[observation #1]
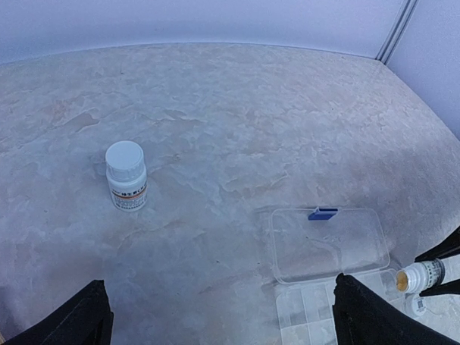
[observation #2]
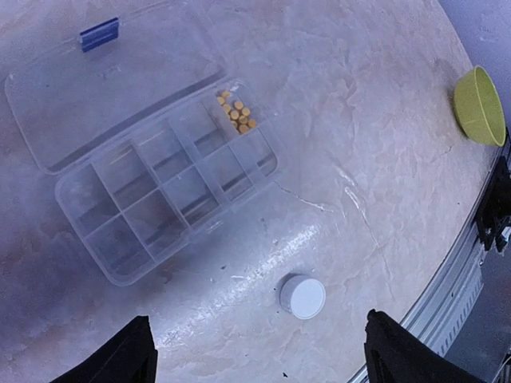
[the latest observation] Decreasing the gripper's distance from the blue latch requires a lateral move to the left.
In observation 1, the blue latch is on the right.
